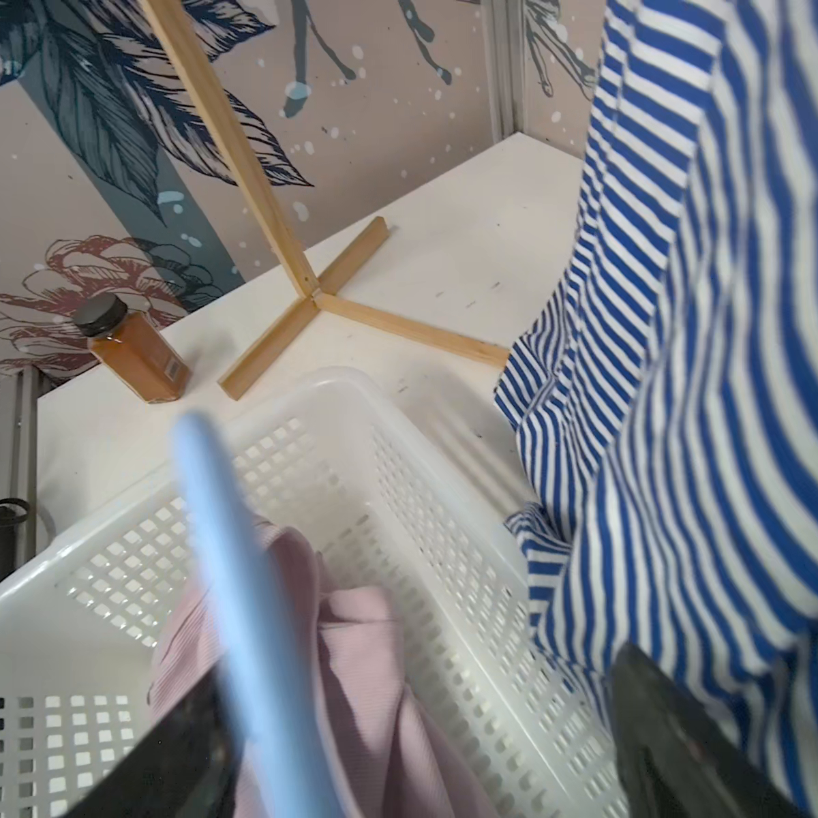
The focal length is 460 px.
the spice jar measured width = 54mm
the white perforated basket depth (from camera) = 233mm
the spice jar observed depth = 425mm
